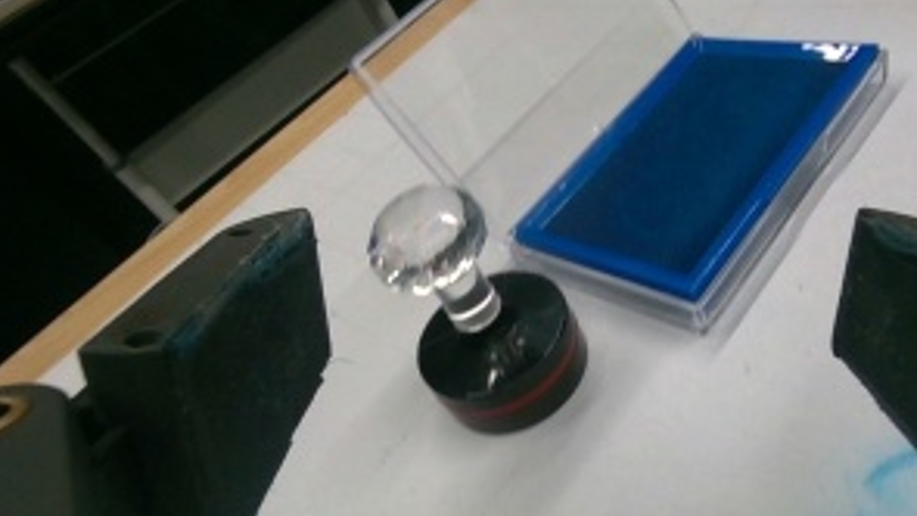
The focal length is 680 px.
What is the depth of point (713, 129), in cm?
25.8
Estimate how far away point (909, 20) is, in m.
0.282
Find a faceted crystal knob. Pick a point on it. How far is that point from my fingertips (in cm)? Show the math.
Where the fingertips would meet: pixel (578, 263), depth ≈ 10.8 cm
Faceted crystal knob: pixel (430, 228), depth ≈ 18.0 cm
Ahead = object depth − fingertip depth = 18.0 − 10.8 = 7.2 cm
Right of the fingertips ≈ -3.6 cm
Down from the fingertips ≈ -1.3 cm
Distance = √(ahead² + right² + down²) = √(7.2² + (-3.6)² + (-1.3)²) = 8.2 cm
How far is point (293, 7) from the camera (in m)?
1.652
